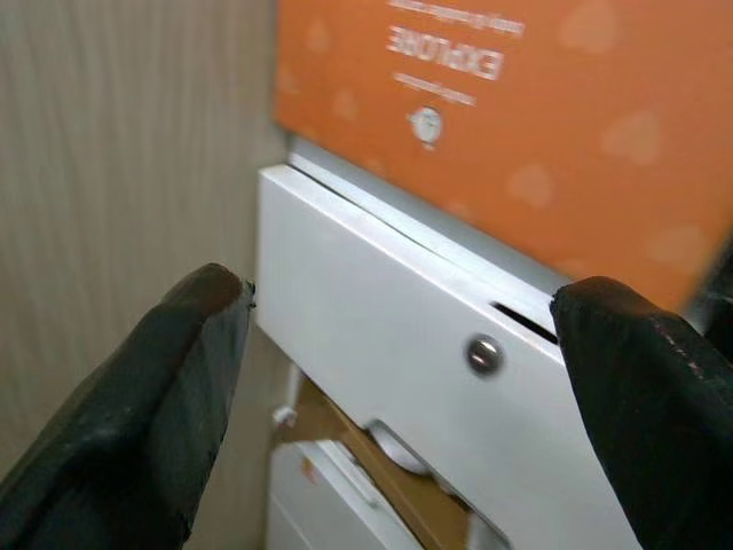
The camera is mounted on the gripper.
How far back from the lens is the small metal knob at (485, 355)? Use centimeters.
~22.8 centimeters
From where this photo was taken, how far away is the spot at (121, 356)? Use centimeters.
~6.4 centimeters
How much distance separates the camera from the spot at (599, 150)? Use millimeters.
~175 millimeters
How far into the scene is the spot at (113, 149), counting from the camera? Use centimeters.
~26.8 centimeters
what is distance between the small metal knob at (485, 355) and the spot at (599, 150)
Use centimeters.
~10.6 centimeters
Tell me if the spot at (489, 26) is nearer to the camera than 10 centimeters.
nope
